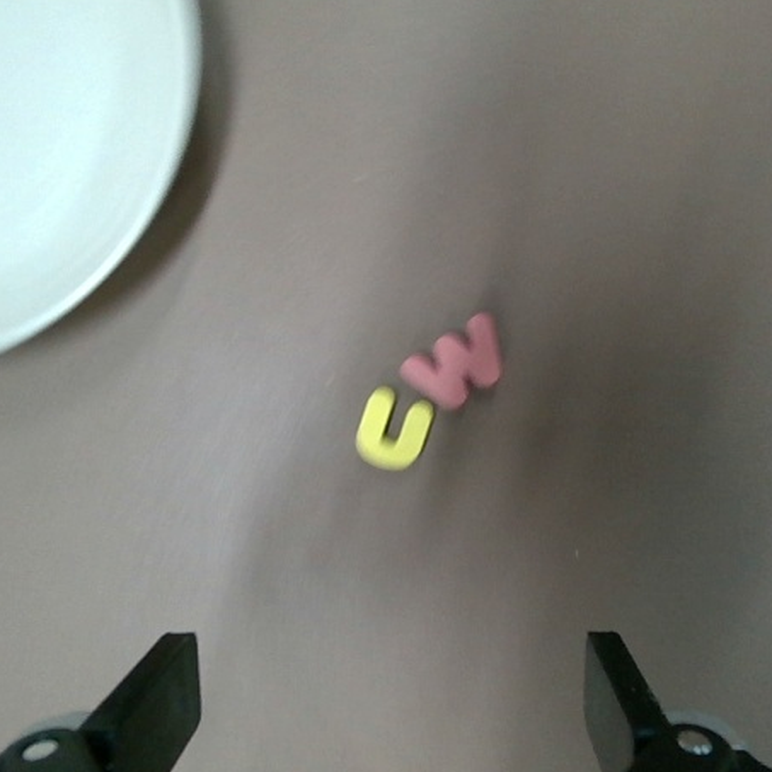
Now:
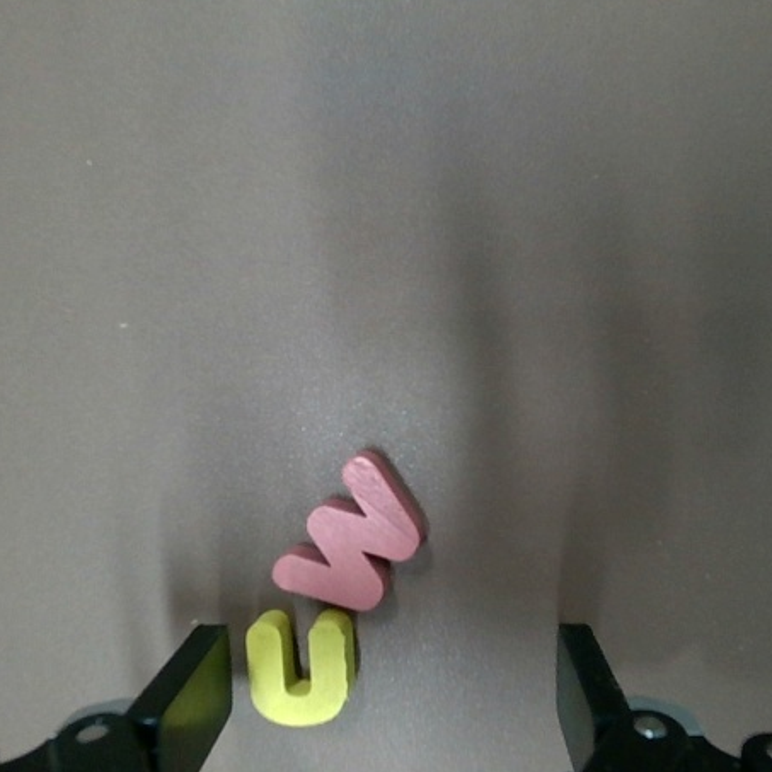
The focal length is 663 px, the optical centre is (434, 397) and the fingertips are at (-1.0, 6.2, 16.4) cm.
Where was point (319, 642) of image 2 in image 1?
[413, 418]
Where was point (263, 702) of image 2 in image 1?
[361, 442]
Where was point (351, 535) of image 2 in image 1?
[459, 360]
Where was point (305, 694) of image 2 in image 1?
[390, 448]
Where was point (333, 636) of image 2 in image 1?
[423, 417]
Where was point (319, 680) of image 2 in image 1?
[402, 443]
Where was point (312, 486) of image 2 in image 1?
[442, 323]
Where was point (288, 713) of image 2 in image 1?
[376, 455]
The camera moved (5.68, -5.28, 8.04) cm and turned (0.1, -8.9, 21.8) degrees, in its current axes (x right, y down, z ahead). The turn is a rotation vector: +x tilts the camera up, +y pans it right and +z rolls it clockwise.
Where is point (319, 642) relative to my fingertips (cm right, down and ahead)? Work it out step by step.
Same point in image 1: (413, 418)
Lens distortion: small
Without the rotation = (413, 418) rotated by (-0.1, 8.9, -21.8) degrees = (524, 406)
Parallax in y = 406 − 642 = -236 px
Pixels from centre = 406 − 397 = 9 px
Depth = (focal length × move down − pixels from centre × move ahead) ÷ parallax = (663 × (-5.28) − 9 × 8.04) ÷ (-236) = (-3500.64 − 72.36) ÷ (-236) = -3573 ÷ (-236) = 15.1 cm
Right of the camera = (x − centre x) × depth ÷ focal length = (319 − 434) × 15.1 ÷ 663 = -2.6 cm
Down from the camera = (y − centre y) × depth ÷ focal length = (642 − 397) × 15.1 ÷ 663 = 5.6 cm
Offset = (right, down, depth) − fingertips = (-2.6, 5.6, 15.1) − (-1.0, 6.2, 16.4) = (-1.6, -0.6, -1.3) cm
Between the fingers? yes
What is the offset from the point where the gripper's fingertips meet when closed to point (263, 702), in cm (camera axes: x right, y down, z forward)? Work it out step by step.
Same point in image 1: (361, 442)
Lens distortion: small
Without the rotation = (361, 442) rotated by (-0.1, 8.9, -21.8) degrees = (484, 447)
Parallax in y = 447 − 702 = -255 px
Pixels from centre = 447 − 397 = 50 px
Depth = (focal length × move down − pixels from centre × move ahead) ÷ parallax = (663 × (-5.28) − 50 × 8.04) ÷ (-255) = (-3500.64 − 402) ÷ (-255) = -3902.64 ÷ (-255) = 15.3 cm
Right of the camera = (x − centre x) × depth ÷ focal length = (263 − 434) × 15.3 ÷ 663 = -3.9 cm
Down from the camera = (y − centre y) × depth ÷ focal length = (702 − 397) × 15.3 ÷ 663 = 7.0 cm
Offset = (right, down, depth) − fingertips = (-3.9, 7.0, 15.3) − (-1.0, 6.2, 16.4) = (-2.9, 0.8, -1.1) cm
Between the fingers? maybe
